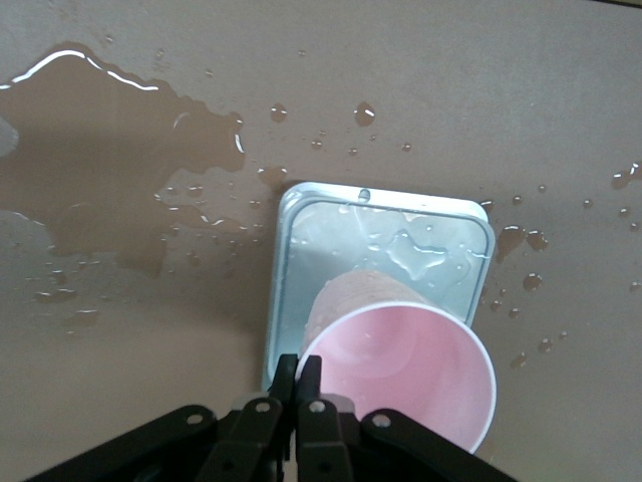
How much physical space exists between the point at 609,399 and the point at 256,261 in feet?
1.15

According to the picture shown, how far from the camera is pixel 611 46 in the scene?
0.26m

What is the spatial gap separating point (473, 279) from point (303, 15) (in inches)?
7.98

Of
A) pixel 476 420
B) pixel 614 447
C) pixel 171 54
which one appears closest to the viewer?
pixel 476 420

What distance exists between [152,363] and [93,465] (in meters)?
0.24

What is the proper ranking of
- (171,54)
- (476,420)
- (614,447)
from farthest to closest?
1. (614,447)
2. (171,54)
3. (476,420)

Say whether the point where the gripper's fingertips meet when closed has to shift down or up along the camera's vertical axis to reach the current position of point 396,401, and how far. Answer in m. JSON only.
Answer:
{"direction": "down", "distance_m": 0.020}

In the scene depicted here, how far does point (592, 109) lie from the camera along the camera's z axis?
0.27 meters

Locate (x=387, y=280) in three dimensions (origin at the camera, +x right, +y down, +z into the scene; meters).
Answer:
(0.035, 0.019, 0.212)

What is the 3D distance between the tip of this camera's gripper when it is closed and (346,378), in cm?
6.7

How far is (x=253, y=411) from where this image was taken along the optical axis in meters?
0.12

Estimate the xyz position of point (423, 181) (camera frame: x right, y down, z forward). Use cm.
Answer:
(7.2, -4.6, 28.0)

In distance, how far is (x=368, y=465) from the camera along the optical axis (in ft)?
0.36

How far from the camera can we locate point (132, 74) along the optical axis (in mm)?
242

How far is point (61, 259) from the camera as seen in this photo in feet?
0.90

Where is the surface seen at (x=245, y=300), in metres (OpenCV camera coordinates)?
(-0.060, 0.042, 0.298)

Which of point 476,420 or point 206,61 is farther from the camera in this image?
point 206,61

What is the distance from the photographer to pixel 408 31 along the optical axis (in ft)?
0.81

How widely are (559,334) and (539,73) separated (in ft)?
0.70

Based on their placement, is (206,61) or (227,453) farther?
(206,61)

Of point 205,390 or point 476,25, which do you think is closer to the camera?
point 476,25

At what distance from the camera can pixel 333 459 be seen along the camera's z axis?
88 millimetres

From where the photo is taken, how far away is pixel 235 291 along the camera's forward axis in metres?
0.29

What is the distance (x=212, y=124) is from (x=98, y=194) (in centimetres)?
9.2

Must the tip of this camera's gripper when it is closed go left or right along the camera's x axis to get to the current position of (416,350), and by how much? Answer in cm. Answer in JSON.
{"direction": "right", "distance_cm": 6.2}

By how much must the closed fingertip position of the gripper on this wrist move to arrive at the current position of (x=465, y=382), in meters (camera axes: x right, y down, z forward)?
(0.073, -0.002, 0.007)

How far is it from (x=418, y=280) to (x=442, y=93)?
12.7 cm
